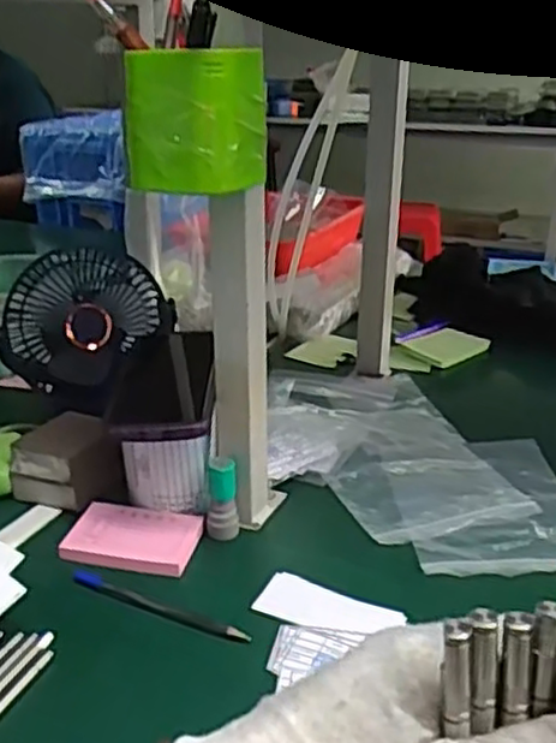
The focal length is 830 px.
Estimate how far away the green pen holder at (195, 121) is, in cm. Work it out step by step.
Edges: (194, 49), (194, 195)
Actual span ≈ 9.1 cm
Apparent span = 195 - 49 = 146 px
Depth = focal length * actual span / apparent span = 830 * 9.1 / 146 = 51.7 cm
